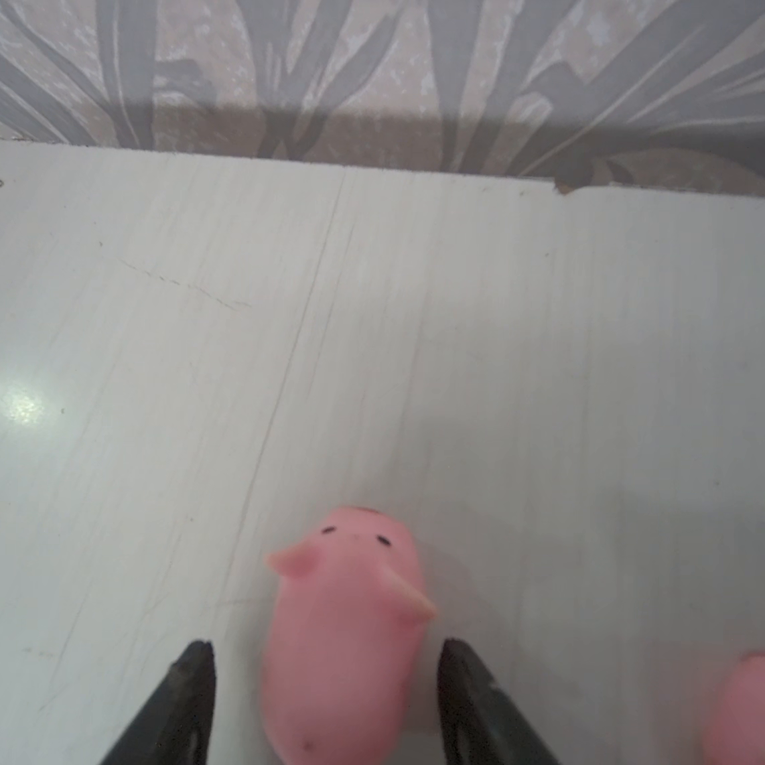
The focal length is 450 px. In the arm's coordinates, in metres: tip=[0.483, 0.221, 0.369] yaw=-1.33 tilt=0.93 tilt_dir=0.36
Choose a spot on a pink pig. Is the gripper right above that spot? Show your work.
Pink pig: pixel (353, 607)
Spot straight below the gripper: (314, 661)
Error right in the picture ≈ 0.010 m
Error up in the picture ≈ 0.009 m
Picture right, in the arm's axes = (cos(yaw), sin(yaw)) = (cos(-1.33), sin(-1.33)) = (0.238, -0.971)
Picture up, in the arm's axes = (-sin(yaw), cos(yaw)) = (0.971, 0.238)
Move = error right × picture right + error up × picture up = 0.010 × (0.238, -0.971) + 0.009 × (0.971, 0.238) = (0.011, -0.008) m
Goal = tip + move = (0.483, 0.221) + (0.011, -0.008) = (0.494, 0.213) m
Length of the move = √(0.011² + (-0.008)²) = 0.014 m
Lined up (within 0.02 m)? 0.014 < 0.02, so yes
